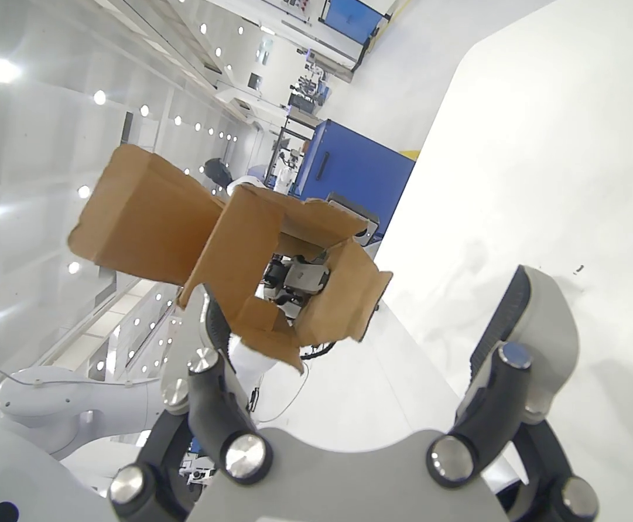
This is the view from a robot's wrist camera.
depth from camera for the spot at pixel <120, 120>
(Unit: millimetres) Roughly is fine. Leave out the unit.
5016
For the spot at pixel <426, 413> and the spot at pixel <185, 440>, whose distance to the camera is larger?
spot at pixel <426, 413>
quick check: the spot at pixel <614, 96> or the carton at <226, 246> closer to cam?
carton at <226, 246>
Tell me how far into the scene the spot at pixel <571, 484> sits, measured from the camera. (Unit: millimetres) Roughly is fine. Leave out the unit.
55
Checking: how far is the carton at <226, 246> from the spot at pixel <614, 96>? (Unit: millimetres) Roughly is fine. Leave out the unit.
431
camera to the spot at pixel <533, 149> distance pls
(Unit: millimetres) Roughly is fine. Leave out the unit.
357
